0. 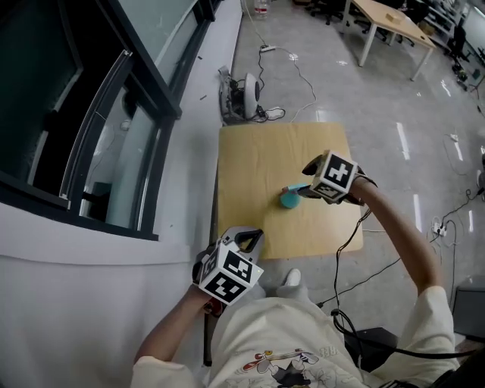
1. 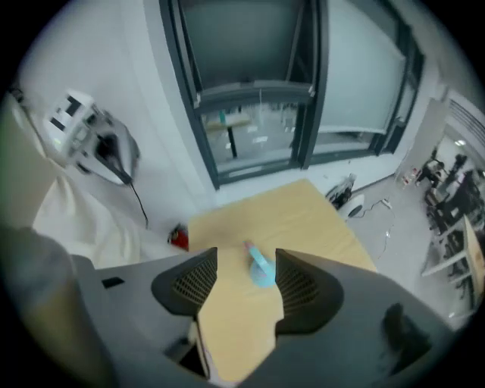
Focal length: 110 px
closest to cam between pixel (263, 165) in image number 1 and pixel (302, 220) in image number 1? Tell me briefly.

Should be pixel (302, 220) in image number 1.

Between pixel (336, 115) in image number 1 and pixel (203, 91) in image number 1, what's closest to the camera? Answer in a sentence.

The nearer one is pixel (203, 91) in image number 1.

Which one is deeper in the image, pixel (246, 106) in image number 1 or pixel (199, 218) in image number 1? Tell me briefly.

Farther: pixel (246, 106) in image number 1

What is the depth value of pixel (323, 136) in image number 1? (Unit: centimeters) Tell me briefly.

Looks like 136.2 centimeters.

